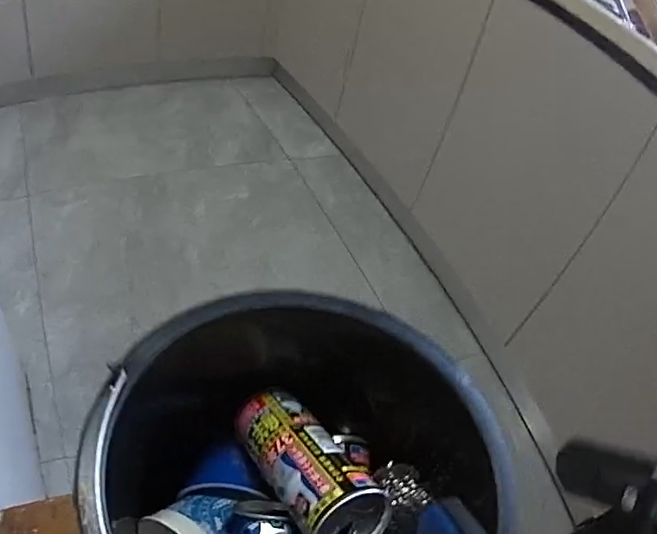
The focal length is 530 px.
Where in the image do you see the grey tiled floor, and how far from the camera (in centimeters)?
[172, 193], 139.9 centimeters

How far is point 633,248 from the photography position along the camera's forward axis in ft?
2.79

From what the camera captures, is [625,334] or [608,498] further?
[625,334]

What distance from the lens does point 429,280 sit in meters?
1.42

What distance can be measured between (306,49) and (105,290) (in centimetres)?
107.4

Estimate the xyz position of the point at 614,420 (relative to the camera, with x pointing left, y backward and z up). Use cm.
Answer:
(-59.5, -93.0, -27.0)

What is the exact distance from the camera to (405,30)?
126.3 cm

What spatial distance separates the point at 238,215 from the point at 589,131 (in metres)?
0.90

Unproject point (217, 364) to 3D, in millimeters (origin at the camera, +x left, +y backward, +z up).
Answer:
(73, -340, -64)

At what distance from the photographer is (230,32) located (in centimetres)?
177.6

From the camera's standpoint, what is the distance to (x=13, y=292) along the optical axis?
1052mm

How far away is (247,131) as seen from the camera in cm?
168.6

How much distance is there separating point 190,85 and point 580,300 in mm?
1492

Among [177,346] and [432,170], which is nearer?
[177,346]

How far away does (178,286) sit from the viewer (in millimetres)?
1187

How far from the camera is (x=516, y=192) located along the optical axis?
1.09 meters

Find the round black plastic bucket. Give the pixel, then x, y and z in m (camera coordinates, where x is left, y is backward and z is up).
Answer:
(96, 453), at (0.112, -0.229, -0.091)

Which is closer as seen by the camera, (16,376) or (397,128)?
(16,376)

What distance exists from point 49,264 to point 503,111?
108.9 centimetres
